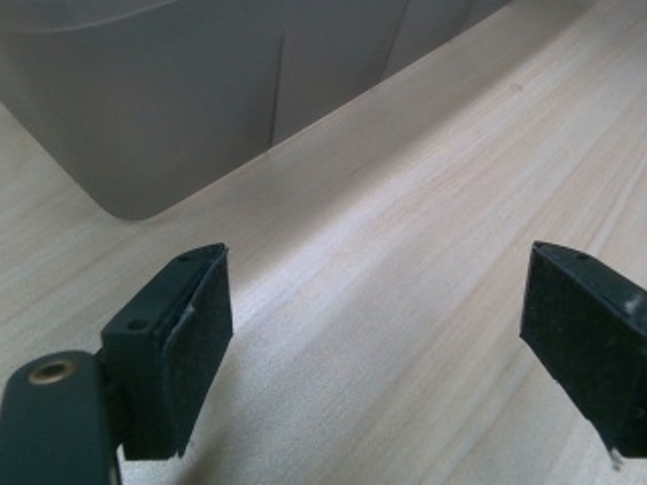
(1) I need to know if the point at [468, 403] is closer than 7.1cm to the camera. Answer yes or no.
Solution: no
(2) Depth estimate for the point at [213, 192], please. Tell me briefly.
Solution: The z-distance from the camera to the point at [213, 192] is 14.6cm.
(3) Quick sanity check: the point at [306, 259] more than 6cm out from the camera? Answer yes or no.
Solution: yes
(4) From where this photo was taken, how far away is the point at [53, 207]? Tell me briefly.
Solution: Measured from the camera, the point at [53, 207] is 13.5cm away.
(5) Is it the case that the point at [474, 386] is closer to the camera than the point at [354, 81]? Answer yes or no.
Solution: yes
(6) what is distance of the point at [81, 318] to the camera
Tell me briefly.
Solution: Looking through the camera, the point at [81, 318] is about 12.0cm away.
